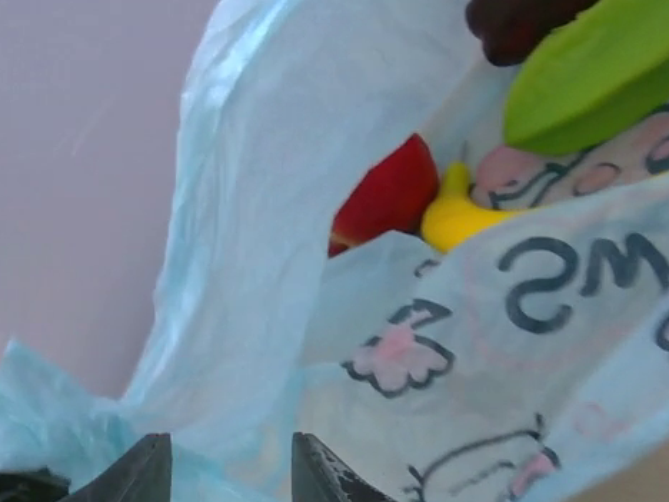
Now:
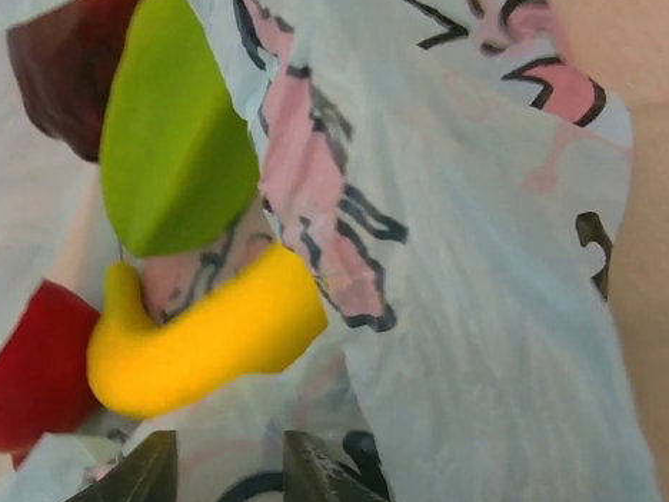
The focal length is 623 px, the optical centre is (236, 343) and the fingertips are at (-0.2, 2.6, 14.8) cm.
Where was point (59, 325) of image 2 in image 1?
[420, 173]
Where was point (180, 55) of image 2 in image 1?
[647, 8]
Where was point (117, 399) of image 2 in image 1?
[434, 240]
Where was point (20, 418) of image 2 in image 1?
[372, 221]
